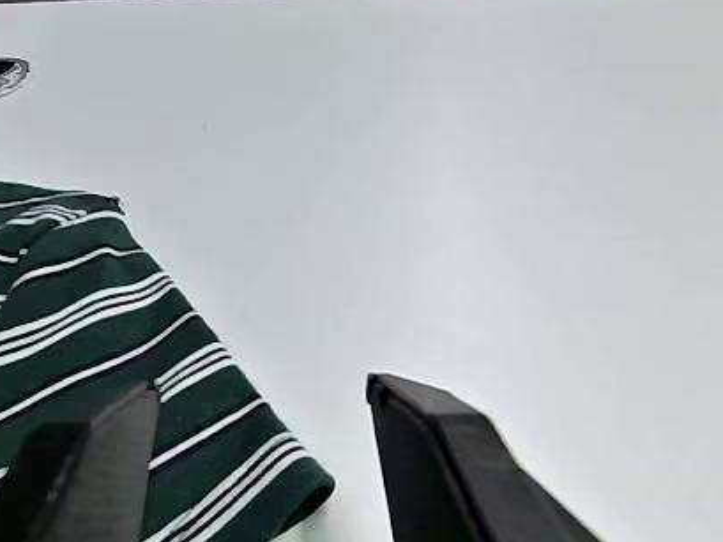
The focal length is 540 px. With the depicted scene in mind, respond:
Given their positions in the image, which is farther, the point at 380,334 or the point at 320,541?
the point at 380,334

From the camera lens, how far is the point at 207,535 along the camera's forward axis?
0.108 m

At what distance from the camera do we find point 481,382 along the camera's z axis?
0.481 ft

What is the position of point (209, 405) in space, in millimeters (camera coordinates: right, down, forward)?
(-39, 34, 131)

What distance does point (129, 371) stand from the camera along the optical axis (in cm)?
13.9

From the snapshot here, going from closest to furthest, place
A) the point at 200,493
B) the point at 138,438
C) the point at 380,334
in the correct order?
the point at 138,438 → the point at 200,493 → the point at 380,334

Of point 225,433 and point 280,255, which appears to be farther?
point 280,255

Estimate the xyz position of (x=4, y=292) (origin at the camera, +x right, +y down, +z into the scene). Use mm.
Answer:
(-111, 6, 154)

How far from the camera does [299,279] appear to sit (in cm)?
17.2

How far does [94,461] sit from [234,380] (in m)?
0.072

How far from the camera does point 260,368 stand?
14.3cm

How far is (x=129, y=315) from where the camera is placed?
152 mm

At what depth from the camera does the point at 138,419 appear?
0.279 ft

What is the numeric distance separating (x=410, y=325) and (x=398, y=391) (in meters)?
0.072

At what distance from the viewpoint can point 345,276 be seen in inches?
6.91

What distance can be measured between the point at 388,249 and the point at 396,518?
114 mm

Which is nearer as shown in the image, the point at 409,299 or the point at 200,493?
the point at 200,493

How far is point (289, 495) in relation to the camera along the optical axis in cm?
11.4

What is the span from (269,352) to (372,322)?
3.2 cm

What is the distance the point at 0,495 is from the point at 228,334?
0.096 meters

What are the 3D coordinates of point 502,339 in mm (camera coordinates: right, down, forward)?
(40, 20, 159)

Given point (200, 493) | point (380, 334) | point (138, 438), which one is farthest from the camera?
point (380, 334)
